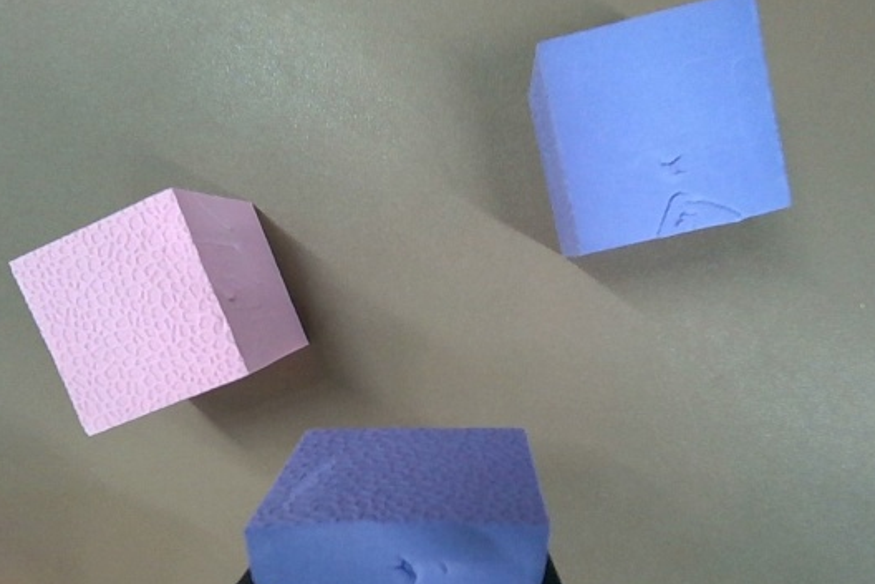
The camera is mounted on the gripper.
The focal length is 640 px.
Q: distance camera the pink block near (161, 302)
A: It's 19.6 cm away.
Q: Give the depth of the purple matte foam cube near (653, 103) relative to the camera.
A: Roughly 17.7 cm from the viewpoint.
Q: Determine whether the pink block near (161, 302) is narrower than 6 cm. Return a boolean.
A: false
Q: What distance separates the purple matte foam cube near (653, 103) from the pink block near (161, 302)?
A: It comes to 15.6 cm.
